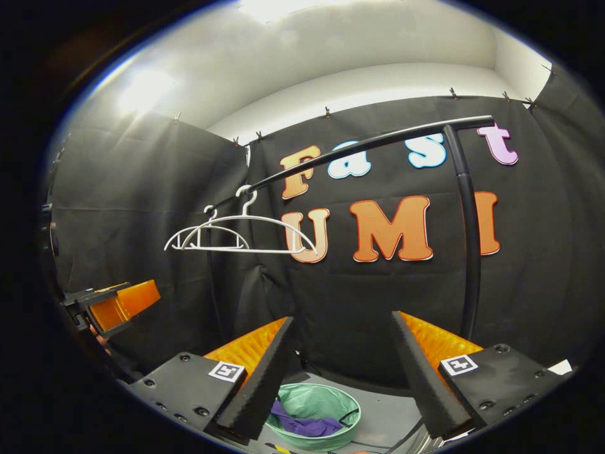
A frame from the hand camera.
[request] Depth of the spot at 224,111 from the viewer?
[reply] 243.7cm
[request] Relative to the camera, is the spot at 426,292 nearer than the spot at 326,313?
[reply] yes
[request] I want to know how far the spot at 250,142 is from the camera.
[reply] 155.0cm
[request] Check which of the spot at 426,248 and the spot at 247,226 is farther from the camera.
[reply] the spot at 247,226
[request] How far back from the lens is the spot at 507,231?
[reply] 53.1cm
